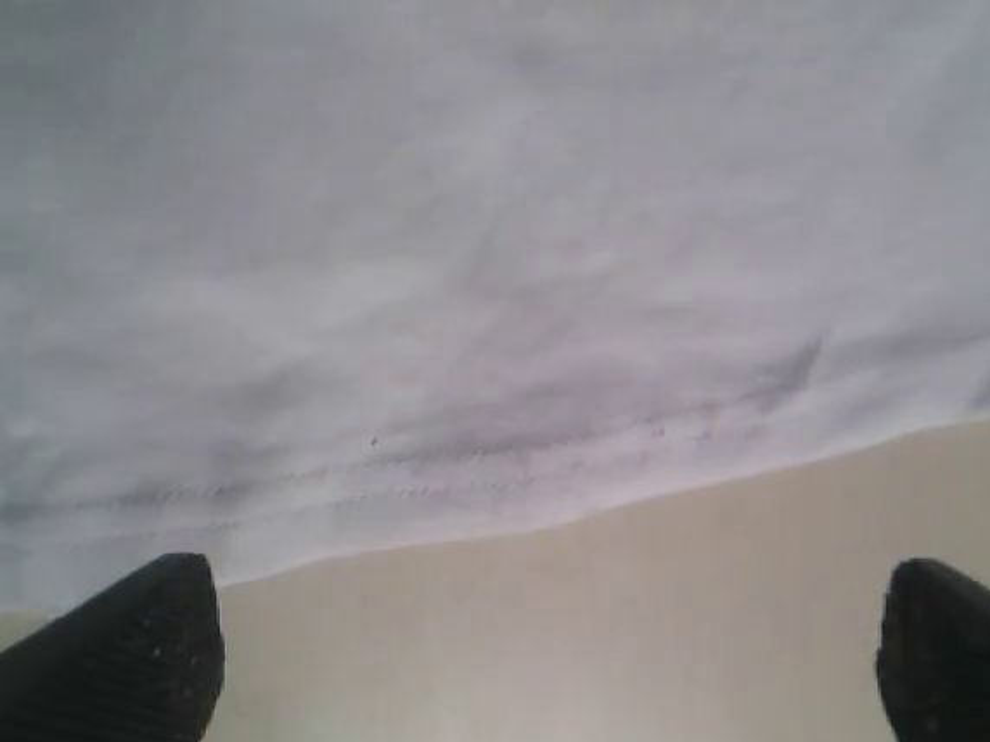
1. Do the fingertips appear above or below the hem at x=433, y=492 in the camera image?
The fingertips appear below the hem at x=433, y=492 in the camera image.
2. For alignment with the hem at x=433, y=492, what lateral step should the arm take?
Close to 1.0 in to the left.
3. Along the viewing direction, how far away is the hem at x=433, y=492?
The hem at x=433, y=492 sits about 7.6 in away.
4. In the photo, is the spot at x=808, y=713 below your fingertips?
Yes.
